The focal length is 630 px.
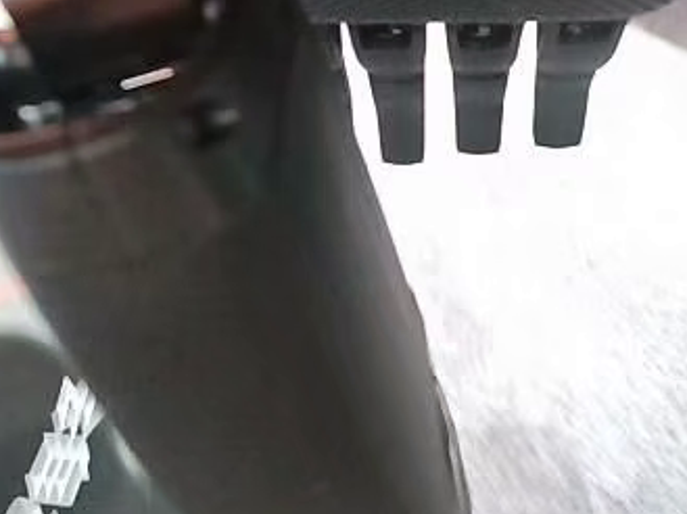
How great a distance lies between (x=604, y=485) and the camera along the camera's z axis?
53.3 centimetres

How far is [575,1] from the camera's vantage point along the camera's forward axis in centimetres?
7.7

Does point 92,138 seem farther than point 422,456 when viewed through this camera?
No

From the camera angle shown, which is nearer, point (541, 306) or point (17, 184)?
point (17, 184)

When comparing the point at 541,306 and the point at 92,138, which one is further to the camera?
the point at 541,306

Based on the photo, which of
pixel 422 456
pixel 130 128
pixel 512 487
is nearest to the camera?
pixel 130 128

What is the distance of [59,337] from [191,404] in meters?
0.01

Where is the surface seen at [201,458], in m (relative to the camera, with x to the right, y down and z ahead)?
(-0.014, 0.021, 0.070)

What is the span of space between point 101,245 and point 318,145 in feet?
0.07

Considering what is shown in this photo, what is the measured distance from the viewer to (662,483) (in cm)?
51.6

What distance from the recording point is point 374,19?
0.279ft

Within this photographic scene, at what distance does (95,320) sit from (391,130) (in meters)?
0.10

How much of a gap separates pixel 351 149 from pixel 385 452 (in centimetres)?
3.5

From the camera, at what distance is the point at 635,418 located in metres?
0.55

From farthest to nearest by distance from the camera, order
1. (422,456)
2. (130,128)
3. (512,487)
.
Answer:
(512,487) → (422,456) → (130,128)

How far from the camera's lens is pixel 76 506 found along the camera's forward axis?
303 millimetres

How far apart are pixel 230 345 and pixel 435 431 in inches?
1.30

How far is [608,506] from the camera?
20.65 inches

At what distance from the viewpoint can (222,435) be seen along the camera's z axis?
68 mm

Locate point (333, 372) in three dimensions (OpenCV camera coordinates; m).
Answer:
(-0.001, 0.012, 0.066)

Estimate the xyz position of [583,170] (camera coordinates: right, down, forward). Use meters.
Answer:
(0.277, -0.099, 0.691)

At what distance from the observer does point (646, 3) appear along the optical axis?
0.08 meters

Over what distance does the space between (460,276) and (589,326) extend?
5.80 inches
